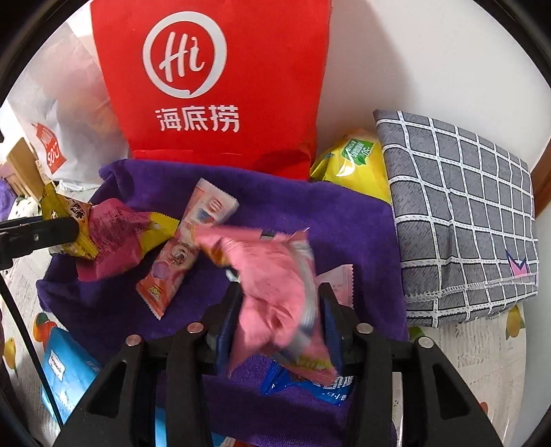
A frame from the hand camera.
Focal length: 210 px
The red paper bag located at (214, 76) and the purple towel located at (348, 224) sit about 17 cm from each other.
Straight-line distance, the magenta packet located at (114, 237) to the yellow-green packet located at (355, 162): 24 cm.
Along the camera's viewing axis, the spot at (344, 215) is 19 cm out.
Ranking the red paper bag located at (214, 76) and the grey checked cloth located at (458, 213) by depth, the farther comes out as the grey checked cloth.
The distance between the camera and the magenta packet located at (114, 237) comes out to 14 cm.
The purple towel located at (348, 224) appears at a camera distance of 18 cm.
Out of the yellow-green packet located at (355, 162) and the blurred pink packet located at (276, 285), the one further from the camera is the yellow-green packet.
